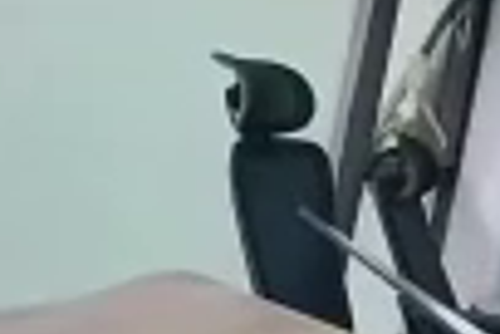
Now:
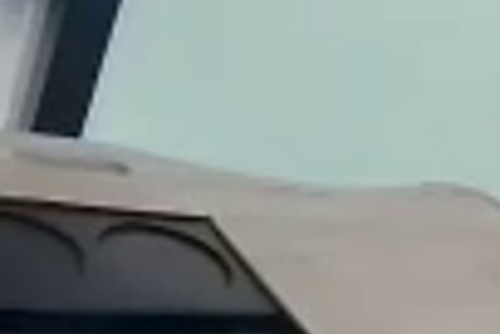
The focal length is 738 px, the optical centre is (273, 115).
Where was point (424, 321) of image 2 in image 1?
out of view
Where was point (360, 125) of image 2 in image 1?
[73, 232]
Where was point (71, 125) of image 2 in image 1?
out of view
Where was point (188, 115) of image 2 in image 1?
out of view
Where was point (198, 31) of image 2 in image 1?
out of view
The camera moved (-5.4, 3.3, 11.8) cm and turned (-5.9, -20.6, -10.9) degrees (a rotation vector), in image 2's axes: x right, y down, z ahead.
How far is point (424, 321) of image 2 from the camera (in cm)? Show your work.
Match in image 1: out of view, so can't triangulate
Estimated depth ≈ 63.3 cm
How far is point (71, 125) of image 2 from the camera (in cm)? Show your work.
Match in image 1: out of view, so can't triangulate
Estimated depth ≈ 101.5 cm
